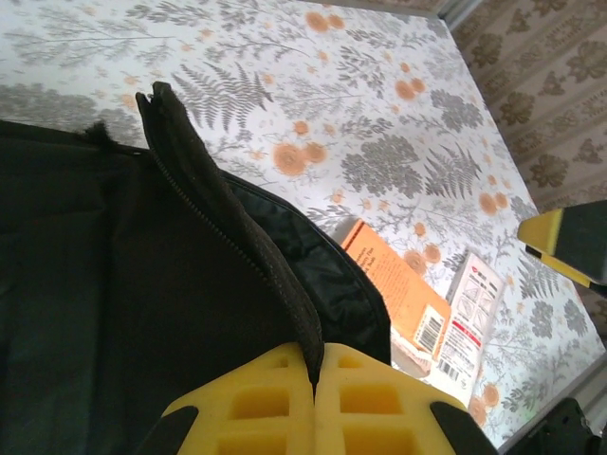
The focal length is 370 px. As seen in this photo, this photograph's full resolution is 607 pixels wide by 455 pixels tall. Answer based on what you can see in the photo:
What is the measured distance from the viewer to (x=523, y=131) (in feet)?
2.413

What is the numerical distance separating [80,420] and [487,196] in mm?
627

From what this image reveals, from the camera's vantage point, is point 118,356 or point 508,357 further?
point 508,357

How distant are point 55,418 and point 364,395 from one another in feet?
0.876

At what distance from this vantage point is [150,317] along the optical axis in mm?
298

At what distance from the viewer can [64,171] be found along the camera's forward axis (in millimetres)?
314

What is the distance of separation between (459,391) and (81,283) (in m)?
0.442

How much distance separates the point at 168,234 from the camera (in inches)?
12.79

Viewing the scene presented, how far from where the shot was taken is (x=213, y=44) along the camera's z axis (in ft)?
1.565

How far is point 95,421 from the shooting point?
0.255m

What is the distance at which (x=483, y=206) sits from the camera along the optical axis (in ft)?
2.020

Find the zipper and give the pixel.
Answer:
(229, 228)

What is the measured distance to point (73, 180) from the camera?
12.40 inches

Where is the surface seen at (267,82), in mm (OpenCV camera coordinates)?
(-52, -195, 496)

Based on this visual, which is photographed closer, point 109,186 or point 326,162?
point 109,186

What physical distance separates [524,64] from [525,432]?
64.3 centimetres

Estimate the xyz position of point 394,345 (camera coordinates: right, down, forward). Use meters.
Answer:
(0.100, 0.135, 0.424)

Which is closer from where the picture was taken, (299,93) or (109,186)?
(109,186)
